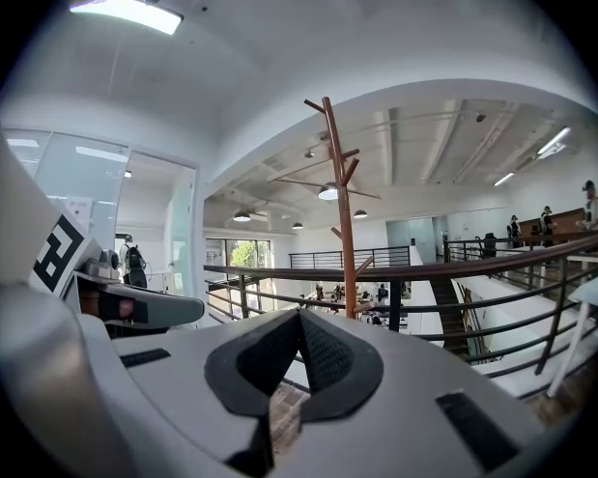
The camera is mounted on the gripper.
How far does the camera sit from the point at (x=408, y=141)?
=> 2.83 meters.
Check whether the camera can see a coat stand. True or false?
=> True.
